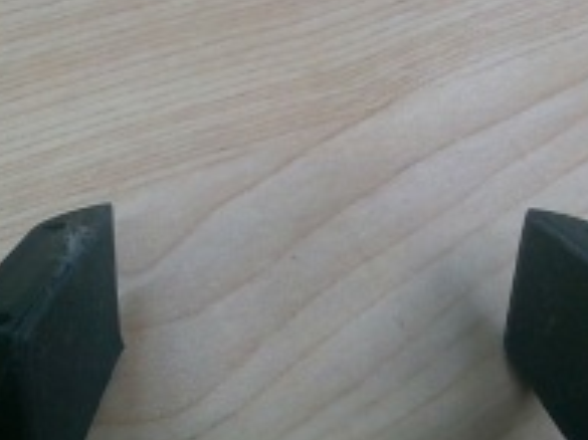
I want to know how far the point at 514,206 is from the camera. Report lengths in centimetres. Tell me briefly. The point at 514,206 appears at a camera distance of 12.1 cm.
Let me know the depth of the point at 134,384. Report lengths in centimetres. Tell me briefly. Relative to the camera, the point at 134,384 sits at a depth of 10.2 cm.
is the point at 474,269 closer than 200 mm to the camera yep
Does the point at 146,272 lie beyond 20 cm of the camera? nope
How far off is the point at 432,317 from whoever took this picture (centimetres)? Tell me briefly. The z-distance from the camera to the point at 432,317 is 11.0 cm.
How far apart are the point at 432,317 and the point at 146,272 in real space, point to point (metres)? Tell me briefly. The Euclidean distance from the point at 432,317 to the point at 146,272 measures 0.049 m.
